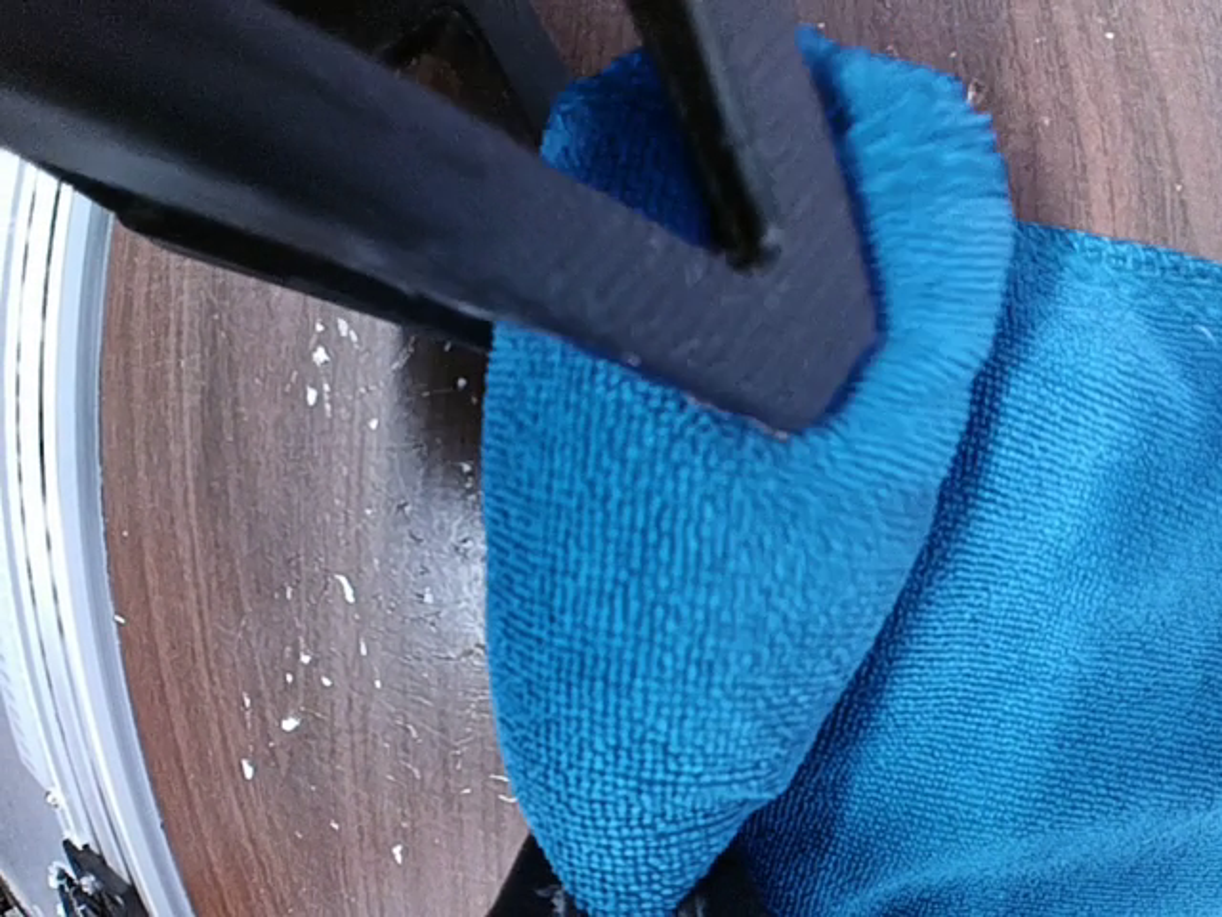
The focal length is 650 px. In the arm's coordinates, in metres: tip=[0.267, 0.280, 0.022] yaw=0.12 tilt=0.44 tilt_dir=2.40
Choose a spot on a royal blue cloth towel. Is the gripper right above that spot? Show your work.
Royal blue cloth towel: at (1070, 631)
Going straight down, the gripper lands at: (653, 759)
Error right in the image: about 0.066 m
Error up in the image: about 0.029 m
Image right, in the arm's axes = (cos(yaw), sin(yaw)) = (cos(0.12), sin(0.12)) = (0.993, 0.120)
Image up, in the arm's axes = (-sin(yaw), cos(yaw)) = (-0.120, 0.993)
Move = error right * image right + error up * image up = 0.066 * (0.993, 0.120) + 0.029 * (-0.120, 0.993) = (0.062, 0.037) m
Target = tip + move = (0.267, 0.280) + (0.062, 0.037) = (0.329, 0.317) m
Distance to move = sqrt(0.062^2 + 0.037^2) = 0.072 m
Lined up (within 0.02 m)? 0.072 >= 0.02, so no
